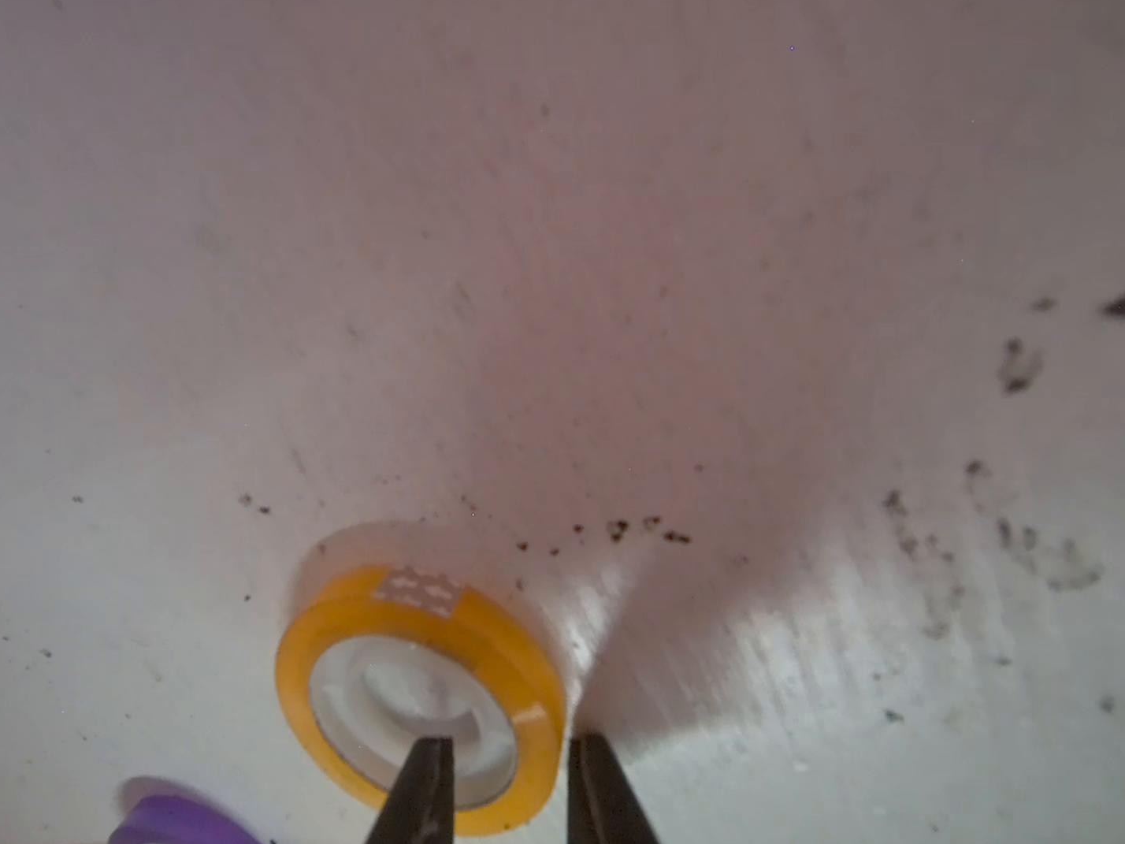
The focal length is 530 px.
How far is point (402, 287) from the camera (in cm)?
7.1
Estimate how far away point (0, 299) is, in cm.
9.0
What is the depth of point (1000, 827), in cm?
8.0
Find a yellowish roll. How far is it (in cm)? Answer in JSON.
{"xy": [407, 659], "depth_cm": 9.1}
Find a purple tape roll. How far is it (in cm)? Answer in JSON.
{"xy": [181, 830], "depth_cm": 14.2}
